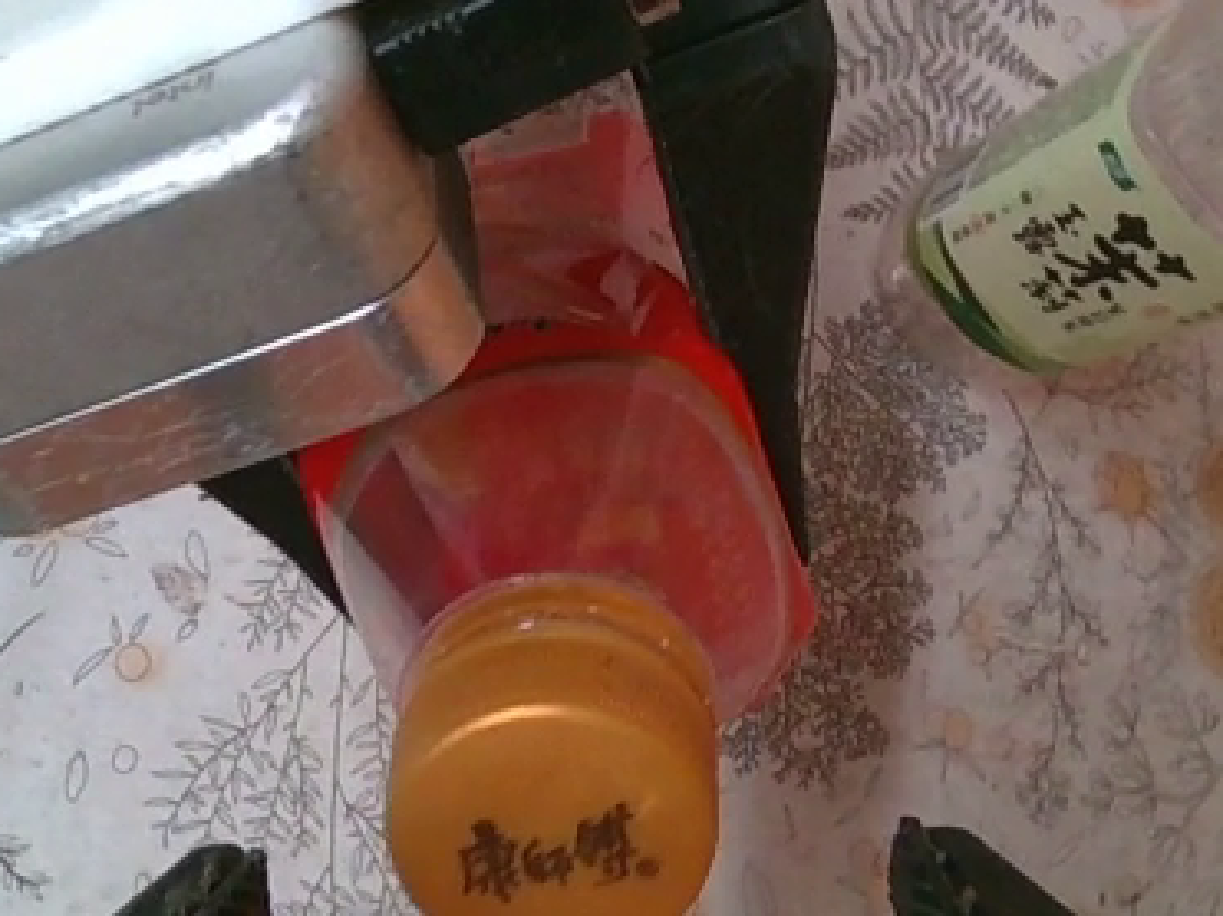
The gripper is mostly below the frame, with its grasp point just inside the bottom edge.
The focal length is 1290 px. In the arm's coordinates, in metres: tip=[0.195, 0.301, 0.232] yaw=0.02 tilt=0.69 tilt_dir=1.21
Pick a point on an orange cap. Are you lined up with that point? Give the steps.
Orange cap: pixel (552, 818)
Going straight down, the gripper lands at: (533, 871)
Error right in the image ≈ 0.002 m
Error up in the image ≈ 0.005 m
Image right, in the arm's axes = (cos(yaw), sin(yaw)) = (cos(0.02), sin(0.02)) = (1.000, 0.020)
Image up, in the arm's axes = (-sin(yaw), cos(yaw)) = (-0.020, 1.000)
Move = error right · image right + error up · image up = 0.002 · (1.000, 0.020) + 0.005 · (-0.020, 1.000) = (0.002, 0.005) m
Goal = tip + move = (0.195, 0.301) + (0.002, 0.005) = (0.197, 0.306) m
Distance to move = √(0.002² + 0.005²) = 0.005 m
Lined up (within 0.02 m)? 0.005 < 0.02, so yes
